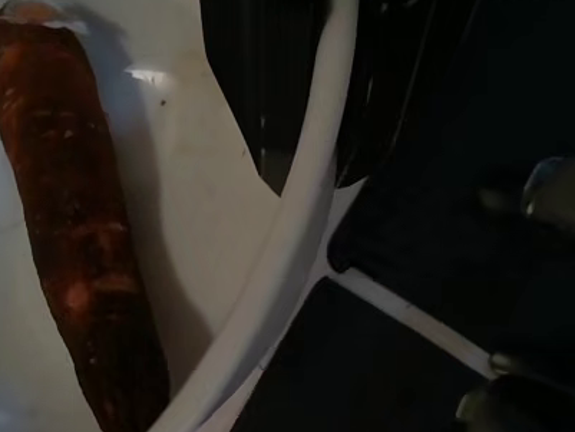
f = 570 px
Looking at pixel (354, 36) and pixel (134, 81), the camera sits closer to pixel (354, 36).
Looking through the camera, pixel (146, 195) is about 15 cm away.
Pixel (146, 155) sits 15 cm from the camera.
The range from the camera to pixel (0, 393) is 14 cm.
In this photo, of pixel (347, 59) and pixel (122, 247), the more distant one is pixel (122, 247).
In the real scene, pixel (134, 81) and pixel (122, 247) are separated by 6 cm, point to point.
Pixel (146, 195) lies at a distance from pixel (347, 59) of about 9 cm.
